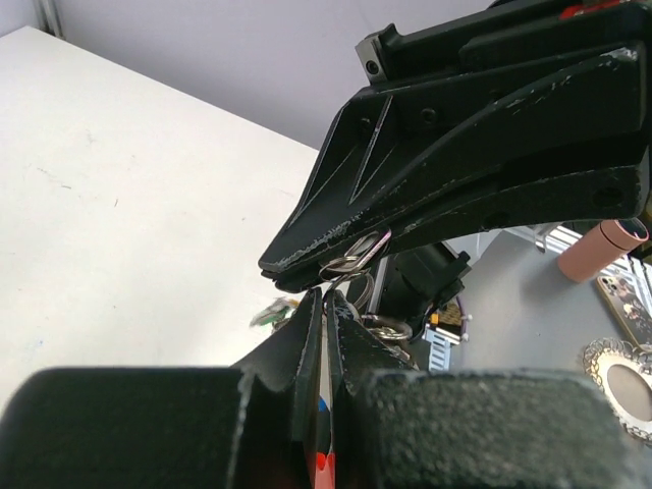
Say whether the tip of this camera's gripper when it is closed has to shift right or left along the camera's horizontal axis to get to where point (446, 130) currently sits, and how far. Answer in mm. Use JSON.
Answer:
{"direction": "right", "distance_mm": 45}

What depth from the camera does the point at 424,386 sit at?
33 mm

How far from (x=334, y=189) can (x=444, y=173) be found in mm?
42

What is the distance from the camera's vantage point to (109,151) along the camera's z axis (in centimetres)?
59.4

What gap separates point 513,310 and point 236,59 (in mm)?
639

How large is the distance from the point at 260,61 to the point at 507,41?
2.157ft

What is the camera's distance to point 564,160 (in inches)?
4.90

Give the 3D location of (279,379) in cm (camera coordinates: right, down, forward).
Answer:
(-0.8, 2.2, 6.9)

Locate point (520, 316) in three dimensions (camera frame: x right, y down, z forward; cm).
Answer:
(30.9, 10.6, 64.0)

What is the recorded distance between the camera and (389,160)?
14.7 centimetres

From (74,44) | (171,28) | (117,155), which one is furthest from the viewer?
(74,44)

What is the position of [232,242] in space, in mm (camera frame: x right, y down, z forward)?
(-134, -11, 563)

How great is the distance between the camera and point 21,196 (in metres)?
0.51

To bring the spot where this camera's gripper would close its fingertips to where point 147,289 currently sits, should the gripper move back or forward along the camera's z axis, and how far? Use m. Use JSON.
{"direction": "forward", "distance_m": 0.337}

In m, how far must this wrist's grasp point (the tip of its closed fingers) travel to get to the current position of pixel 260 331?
0.37

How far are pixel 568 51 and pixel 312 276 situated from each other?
105 millimetres

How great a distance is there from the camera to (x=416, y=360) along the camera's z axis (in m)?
0.54

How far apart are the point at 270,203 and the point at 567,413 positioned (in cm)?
61.1

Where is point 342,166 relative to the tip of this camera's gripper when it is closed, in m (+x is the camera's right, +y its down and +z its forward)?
(0.007, -0.051, 0.010)

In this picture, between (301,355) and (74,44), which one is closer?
(301,355)

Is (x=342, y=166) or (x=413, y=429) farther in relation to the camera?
(x=342, y=166)

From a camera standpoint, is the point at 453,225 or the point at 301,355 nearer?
the point at 301,355

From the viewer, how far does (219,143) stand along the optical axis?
671mm

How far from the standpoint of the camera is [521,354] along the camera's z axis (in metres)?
0.60

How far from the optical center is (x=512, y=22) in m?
0.13

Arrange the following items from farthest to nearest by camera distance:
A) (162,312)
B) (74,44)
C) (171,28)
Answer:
(74,44), (171,28), (162,312)

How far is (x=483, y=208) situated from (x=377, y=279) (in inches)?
17.42
